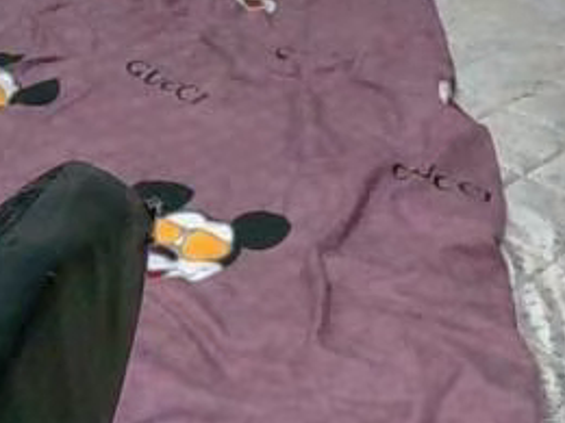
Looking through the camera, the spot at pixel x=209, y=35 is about 38.9 in away.
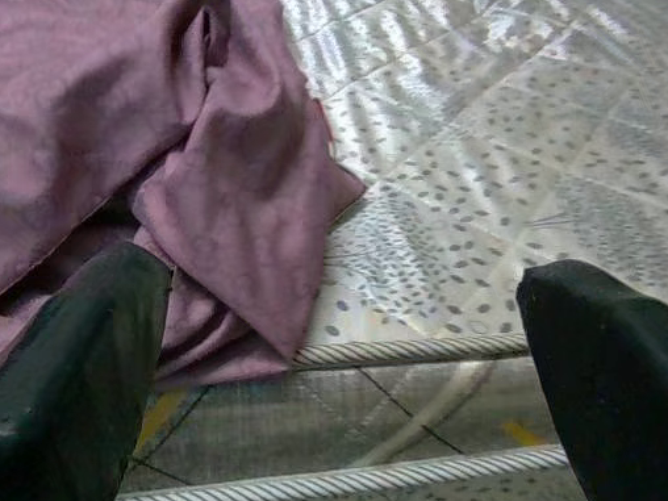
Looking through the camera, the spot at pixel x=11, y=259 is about 8.7 in away.
